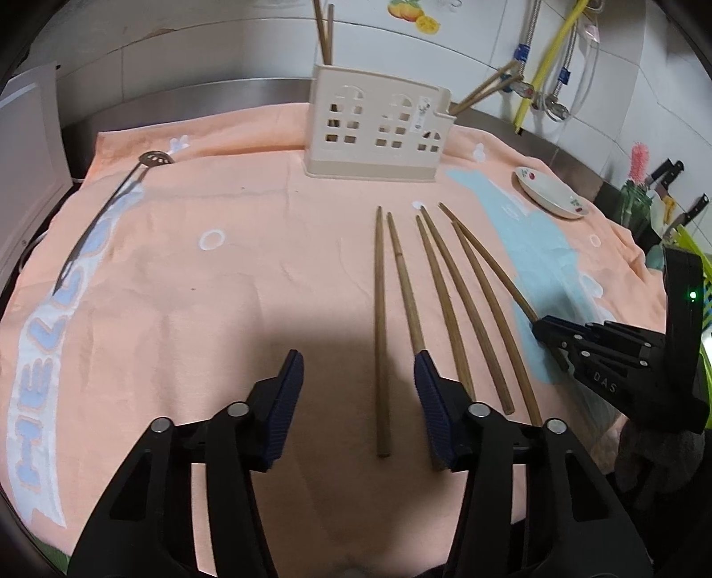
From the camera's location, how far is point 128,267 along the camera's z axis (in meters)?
0.171

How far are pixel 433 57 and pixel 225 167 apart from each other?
398 mm

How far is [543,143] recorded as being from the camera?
50.2 cm

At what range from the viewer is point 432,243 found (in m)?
0.263

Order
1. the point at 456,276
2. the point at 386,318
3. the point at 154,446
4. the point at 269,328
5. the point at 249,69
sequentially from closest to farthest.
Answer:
the point at 154,446
the point at 269,328
the point at 386,318
the point at 456,276
the point at 249,69

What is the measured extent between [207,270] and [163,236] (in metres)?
0.071

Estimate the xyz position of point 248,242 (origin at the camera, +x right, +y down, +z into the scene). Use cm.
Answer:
(-9.4, -3.8, 21.8)

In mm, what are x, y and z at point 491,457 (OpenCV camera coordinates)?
(34, 43, 54)

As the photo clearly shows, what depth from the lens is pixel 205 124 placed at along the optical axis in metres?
0.314

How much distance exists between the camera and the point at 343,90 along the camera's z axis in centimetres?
24.4

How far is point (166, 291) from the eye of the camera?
6.58 inches

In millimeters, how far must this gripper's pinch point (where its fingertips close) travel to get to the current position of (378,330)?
53

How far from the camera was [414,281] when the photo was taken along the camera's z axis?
220mm

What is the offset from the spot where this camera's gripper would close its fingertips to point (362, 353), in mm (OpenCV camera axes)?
(2, 7, 37)

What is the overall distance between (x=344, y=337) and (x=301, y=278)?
0.059 metres

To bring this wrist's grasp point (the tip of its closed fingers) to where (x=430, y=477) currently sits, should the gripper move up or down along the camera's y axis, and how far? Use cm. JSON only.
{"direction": "down", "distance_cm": 6.8}

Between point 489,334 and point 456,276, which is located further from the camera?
point 456,276

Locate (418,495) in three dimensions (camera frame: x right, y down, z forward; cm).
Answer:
(3.1, 10.9, 11.1)

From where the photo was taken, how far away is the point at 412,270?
0.229 meters

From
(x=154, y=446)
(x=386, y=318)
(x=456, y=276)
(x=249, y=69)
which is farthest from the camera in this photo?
(x=249, y=69)

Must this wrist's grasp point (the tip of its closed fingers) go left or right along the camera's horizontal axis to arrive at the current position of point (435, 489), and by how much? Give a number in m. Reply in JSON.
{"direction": "right", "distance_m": 0.042}

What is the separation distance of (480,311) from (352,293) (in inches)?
4.19

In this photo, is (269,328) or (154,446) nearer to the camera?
(154,446)

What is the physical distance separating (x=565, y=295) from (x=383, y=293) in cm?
22.6

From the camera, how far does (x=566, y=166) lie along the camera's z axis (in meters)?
0.513

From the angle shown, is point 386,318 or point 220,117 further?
point 220,117

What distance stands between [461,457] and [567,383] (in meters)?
0.189
